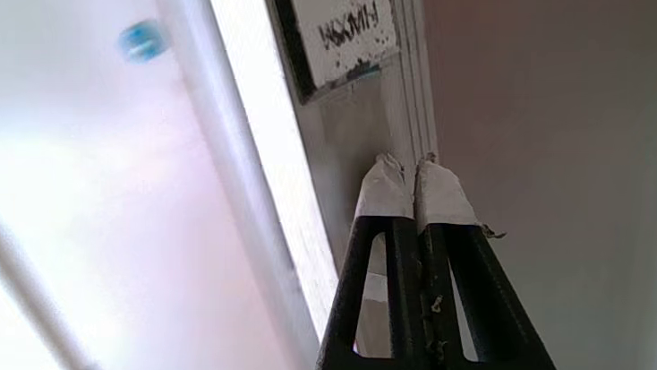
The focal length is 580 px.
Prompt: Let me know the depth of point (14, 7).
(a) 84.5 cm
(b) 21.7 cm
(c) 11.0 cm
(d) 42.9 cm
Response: a

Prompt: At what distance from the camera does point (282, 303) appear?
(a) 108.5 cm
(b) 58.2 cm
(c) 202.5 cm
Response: a

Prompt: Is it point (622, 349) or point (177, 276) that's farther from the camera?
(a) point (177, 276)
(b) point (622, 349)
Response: a

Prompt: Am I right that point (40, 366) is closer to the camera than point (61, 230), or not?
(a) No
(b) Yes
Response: a

